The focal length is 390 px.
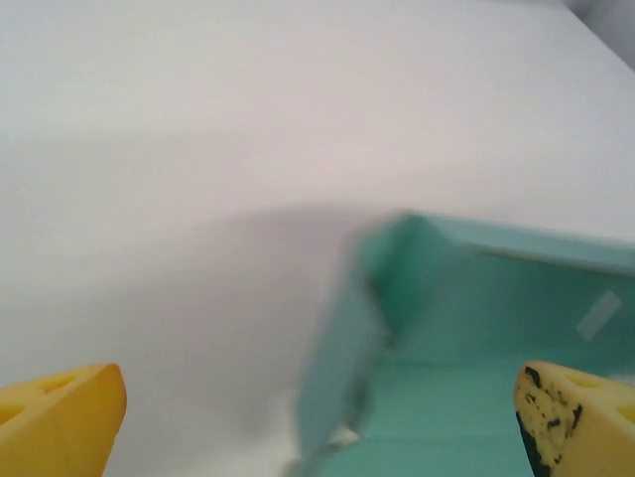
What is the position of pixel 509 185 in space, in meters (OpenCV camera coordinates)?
(0.176, -0.048, 0.348)

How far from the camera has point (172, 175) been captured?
0.834 feet

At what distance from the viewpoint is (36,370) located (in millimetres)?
178

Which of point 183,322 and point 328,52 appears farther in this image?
point 328,52

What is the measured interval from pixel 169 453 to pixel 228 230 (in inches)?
4.90

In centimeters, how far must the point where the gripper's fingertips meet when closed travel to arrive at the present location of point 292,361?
12.4

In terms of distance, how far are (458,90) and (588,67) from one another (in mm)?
276

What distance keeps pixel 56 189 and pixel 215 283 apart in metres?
0.110

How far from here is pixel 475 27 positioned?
50.5 cm

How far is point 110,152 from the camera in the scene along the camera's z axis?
25.0cm

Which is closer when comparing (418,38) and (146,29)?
(146,29)

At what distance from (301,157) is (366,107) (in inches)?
3.83

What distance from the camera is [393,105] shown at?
363 millimetres

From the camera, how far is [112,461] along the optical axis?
0.549ft

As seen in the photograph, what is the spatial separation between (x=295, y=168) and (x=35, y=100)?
0.587 feet

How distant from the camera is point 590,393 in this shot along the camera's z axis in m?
0.073

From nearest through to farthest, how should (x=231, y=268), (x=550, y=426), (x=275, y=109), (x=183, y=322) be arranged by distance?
(x=550, y=426) < (x=183, y=322) < (x=231, y=268) < (x=275, y=109)

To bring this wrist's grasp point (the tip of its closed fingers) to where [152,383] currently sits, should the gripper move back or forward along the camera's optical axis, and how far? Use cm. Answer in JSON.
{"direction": "forward", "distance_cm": 9.5}

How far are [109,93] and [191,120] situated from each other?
0.060m

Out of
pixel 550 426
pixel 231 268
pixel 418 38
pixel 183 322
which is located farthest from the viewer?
pixel 418 38

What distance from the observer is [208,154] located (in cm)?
27.2

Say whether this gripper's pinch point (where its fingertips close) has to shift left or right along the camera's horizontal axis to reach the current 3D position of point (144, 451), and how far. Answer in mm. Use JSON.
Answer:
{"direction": "left", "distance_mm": 78}

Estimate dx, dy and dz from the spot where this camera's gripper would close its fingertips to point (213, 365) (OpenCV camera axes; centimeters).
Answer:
(-5.3, 3.0, 10.7)

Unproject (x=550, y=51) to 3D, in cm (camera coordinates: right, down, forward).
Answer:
(32.6, -25.8, 53.1)

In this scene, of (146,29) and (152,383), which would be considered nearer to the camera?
(152,383)

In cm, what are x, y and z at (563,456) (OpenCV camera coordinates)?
(4.9, 4.3, 7.6)

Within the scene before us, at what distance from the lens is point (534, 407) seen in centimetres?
8.5
